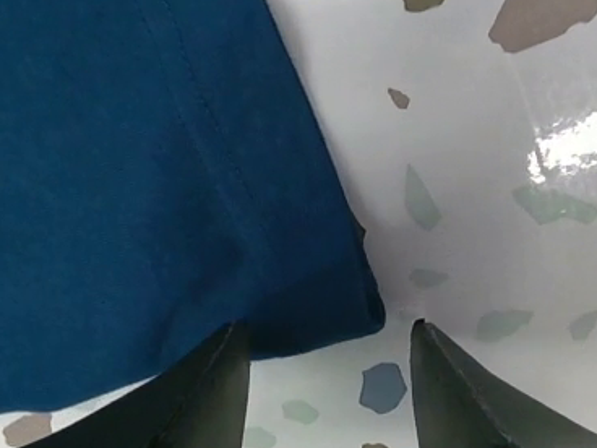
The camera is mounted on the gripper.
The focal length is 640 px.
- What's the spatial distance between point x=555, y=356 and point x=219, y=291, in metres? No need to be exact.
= 0.08
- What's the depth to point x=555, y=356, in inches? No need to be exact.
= 6
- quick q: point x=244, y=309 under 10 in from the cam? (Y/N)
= Y
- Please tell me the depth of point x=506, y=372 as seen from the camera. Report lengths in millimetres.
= 152
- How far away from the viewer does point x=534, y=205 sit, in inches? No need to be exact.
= 5
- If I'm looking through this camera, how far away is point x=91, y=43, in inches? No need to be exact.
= 6
